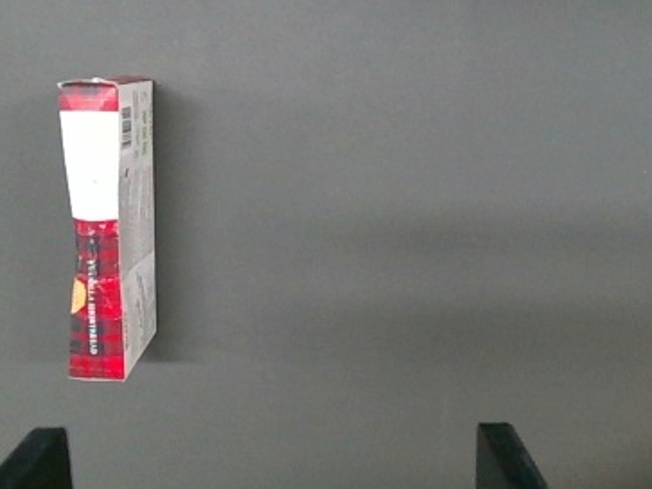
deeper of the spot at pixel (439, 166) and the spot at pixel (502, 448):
the spot at pixel (439, 166)
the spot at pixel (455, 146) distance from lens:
21.1 inches
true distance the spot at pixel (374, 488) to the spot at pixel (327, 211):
9.7 inches
